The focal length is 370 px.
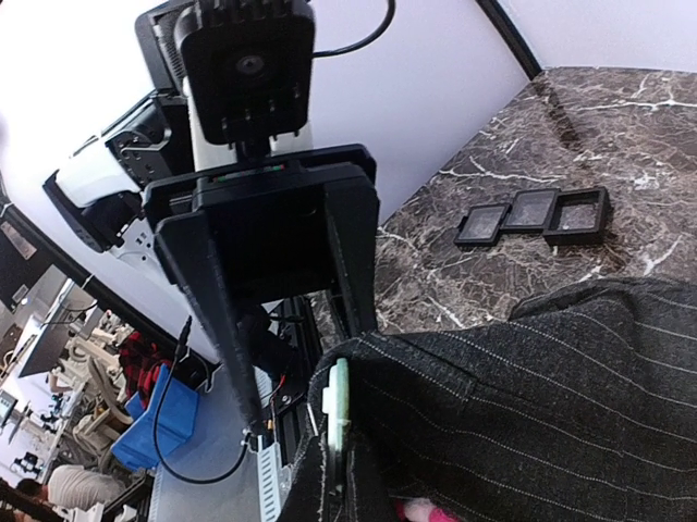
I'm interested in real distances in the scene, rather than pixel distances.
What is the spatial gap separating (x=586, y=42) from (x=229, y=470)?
3.042 ft

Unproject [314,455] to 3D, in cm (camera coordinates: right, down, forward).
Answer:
(-0.6, 4.6, 8.0)

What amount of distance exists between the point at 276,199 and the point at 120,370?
4.496 ft

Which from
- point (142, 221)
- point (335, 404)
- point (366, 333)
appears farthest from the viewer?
point (142, 221)

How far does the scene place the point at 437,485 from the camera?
0.110 metres

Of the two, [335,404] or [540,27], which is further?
[540,27]

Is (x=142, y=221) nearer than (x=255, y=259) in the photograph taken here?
No

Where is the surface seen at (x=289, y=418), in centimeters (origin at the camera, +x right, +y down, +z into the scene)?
(-7.3, 22.9, 51.1)

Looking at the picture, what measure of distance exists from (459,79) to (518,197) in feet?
1.169

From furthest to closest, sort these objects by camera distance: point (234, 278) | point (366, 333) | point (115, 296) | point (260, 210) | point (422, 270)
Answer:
point (115, 296)
point (422, 270)
point (234, 278)
point (260, 210)
point (366, 333)

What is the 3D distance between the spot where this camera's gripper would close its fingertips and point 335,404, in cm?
1.6

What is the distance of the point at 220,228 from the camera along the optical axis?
5.77 inches

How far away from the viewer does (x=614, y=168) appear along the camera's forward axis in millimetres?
359

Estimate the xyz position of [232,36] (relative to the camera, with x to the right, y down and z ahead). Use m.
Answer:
(-0.027, -0.056, 0.079)

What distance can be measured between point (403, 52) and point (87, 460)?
351.0cm

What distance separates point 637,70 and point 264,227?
0.647 metres

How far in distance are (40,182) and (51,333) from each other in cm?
43.9

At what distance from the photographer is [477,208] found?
0.507 m

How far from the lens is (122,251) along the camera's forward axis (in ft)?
1.362

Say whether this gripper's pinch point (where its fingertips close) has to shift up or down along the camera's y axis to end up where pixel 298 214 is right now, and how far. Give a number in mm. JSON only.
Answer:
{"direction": "up", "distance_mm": 71}

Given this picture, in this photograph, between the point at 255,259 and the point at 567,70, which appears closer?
the point at 255,259

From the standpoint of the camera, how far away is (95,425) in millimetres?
1977

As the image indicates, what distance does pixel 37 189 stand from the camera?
1.936 ft

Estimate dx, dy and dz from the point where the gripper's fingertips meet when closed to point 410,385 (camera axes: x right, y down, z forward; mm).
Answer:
(22, -13, 18)

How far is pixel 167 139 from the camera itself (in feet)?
0.730

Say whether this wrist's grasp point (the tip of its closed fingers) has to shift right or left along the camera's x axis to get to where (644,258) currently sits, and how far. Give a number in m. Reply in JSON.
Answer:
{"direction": "right", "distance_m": 0.290}

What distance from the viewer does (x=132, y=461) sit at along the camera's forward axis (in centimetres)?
68.8
